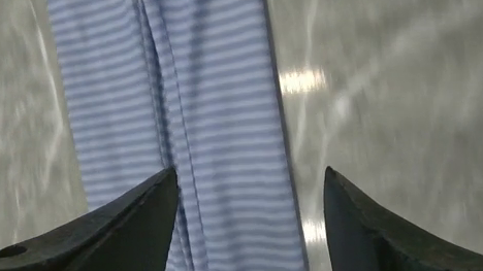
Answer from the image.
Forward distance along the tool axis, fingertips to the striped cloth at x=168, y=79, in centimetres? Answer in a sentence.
Projected onto the approach axis, the distance from the fingertips to the striped cloth at x=168, y=79 comes to 16.2 cm.
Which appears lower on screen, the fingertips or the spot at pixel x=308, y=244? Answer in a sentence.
In the image, the spot at pixel x=308, y=244 appears lower than the fingertips.
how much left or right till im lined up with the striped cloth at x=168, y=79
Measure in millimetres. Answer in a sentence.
Lining my fingers up with the striped cloth at x=168, y=79 takes a sideways move of 73 mm left.
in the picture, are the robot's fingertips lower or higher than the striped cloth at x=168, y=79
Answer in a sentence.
In the picture, the robot's fingertips appear lower than the striped cloth at x=168, y=79.
